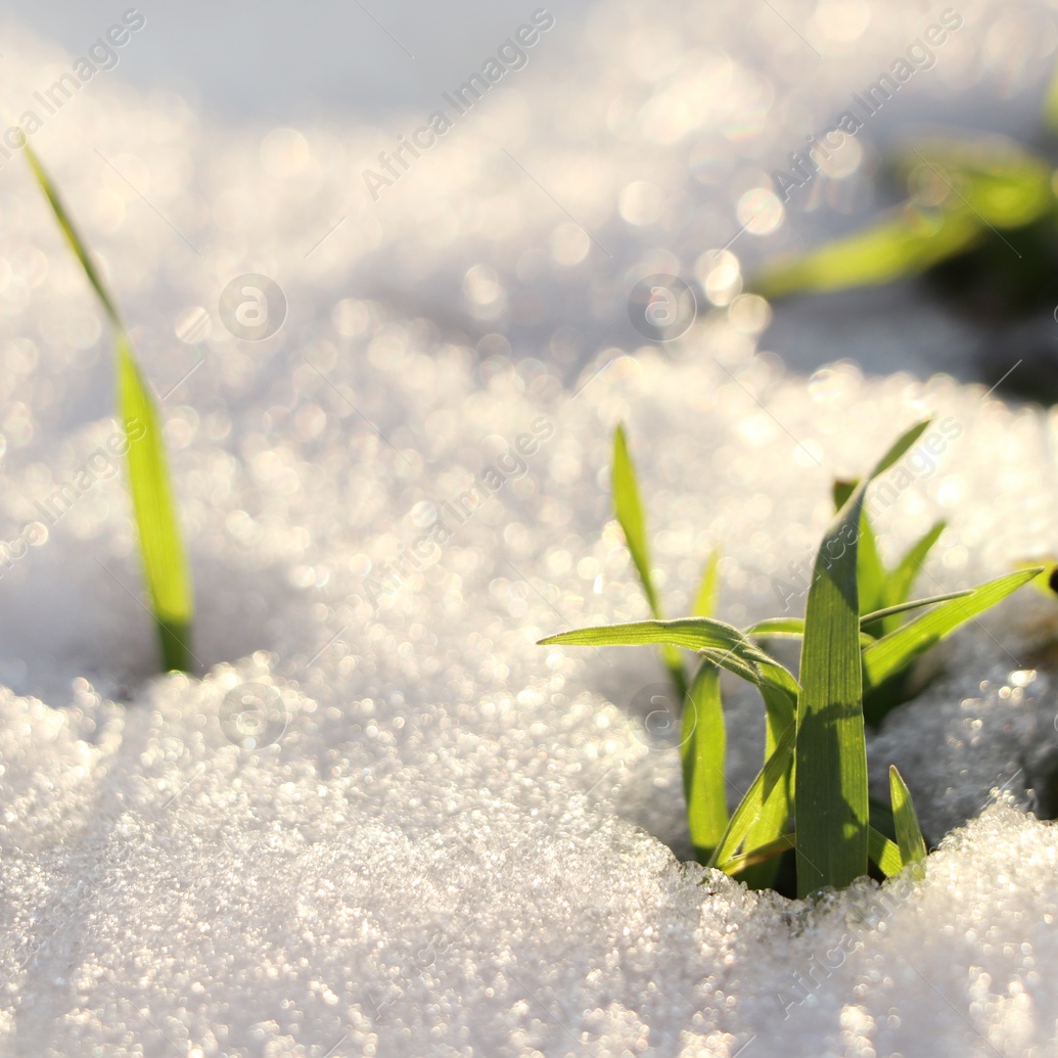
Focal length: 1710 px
How far away from the viewer does pixel (79, 622) sit? Answer in a sentence.
Answer: It's roughly 25.4 cm from the lens.
How distant is pixel (79, 622) from the young green sprout at (144, 465)? Answer in a sentence.
Answer: They're about 3.8 cm apart.
I need the actual distance from pixel (908, 722) to pixel (357, 652), not the on-screen one. Answer in a sentence.
Answer: They're about 7.5 cm apart.
Tell me the distance from the camera to pixel (357, 652). Tell me briefly.
Answer: Looks like 24.1 cm.
Report the depth value at the young green sprout at (144, 465). Tell me briefly.
Answer: Roughly 22.7 cm.
Does pixel (908, 722) lie beyond 10 cm of the camera?
Answer: Yep.
How far is pixel (659, 790) from me, looking through this camera? Answer in a sentence.
Answer: That's 21.4 cm.
